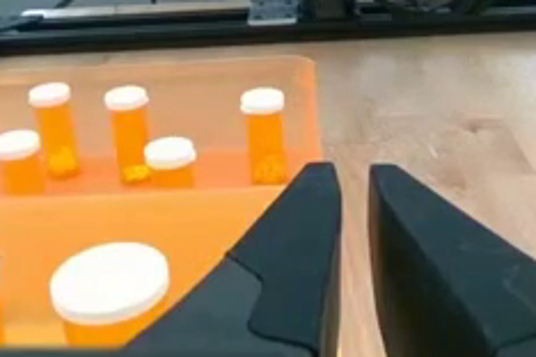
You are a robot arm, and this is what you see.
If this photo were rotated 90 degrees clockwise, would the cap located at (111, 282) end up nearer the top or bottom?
Top.
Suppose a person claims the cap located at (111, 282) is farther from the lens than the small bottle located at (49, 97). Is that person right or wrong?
Wrong.
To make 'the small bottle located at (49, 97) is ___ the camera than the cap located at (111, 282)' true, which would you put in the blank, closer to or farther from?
Farther from.
